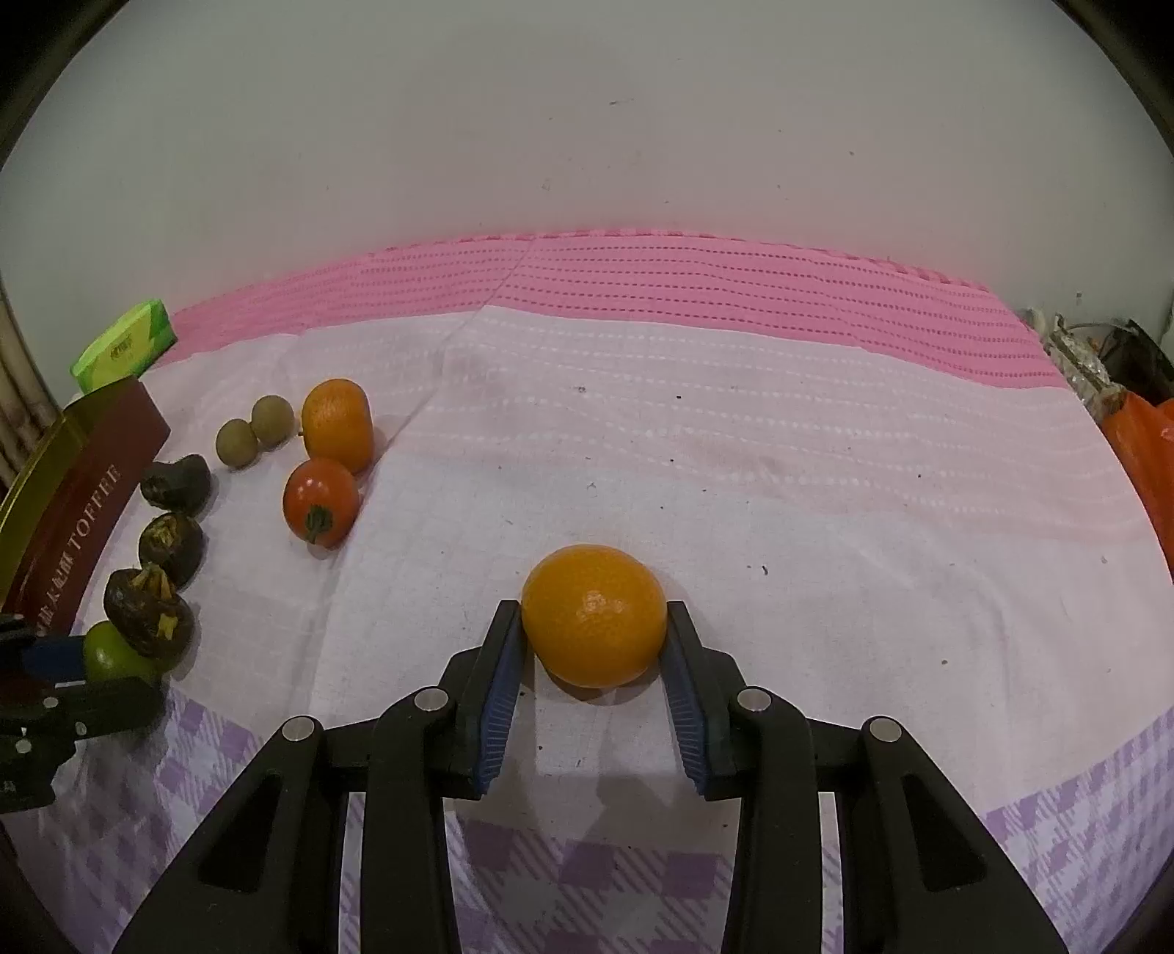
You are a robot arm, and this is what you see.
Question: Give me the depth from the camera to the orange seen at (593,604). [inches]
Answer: 4.0 inches

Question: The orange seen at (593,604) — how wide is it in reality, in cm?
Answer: 3.5 centimeters

